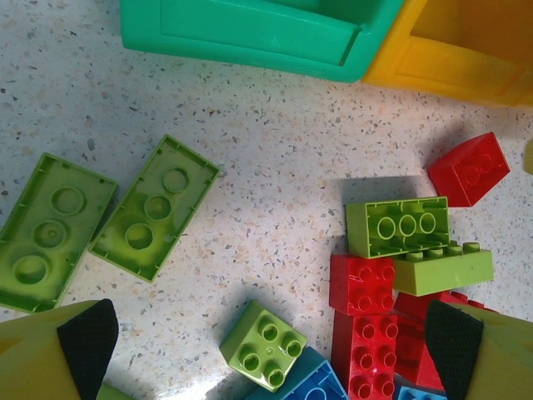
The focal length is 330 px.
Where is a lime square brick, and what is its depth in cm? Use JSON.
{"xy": [267, 346], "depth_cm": 16.2}
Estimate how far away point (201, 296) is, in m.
0.170
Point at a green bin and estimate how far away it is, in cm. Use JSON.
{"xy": [258, 33], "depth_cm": 14.5}
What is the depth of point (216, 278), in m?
0.174
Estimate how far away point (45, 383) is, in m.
0.066
